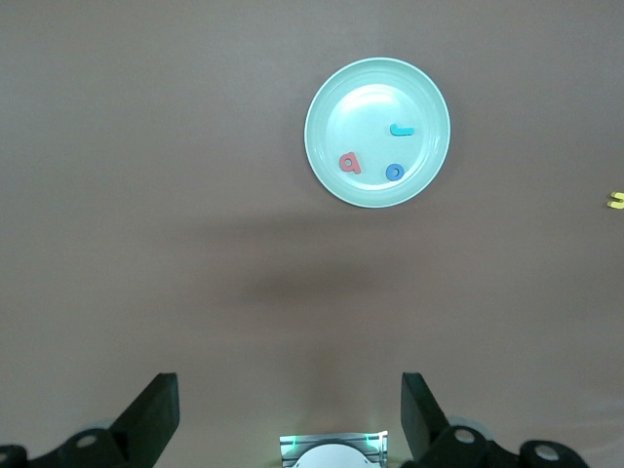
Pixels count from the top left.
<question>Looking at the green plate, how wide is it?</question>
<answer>197mm</answer>
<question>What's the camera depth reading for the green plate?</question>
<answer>527mm</answer>
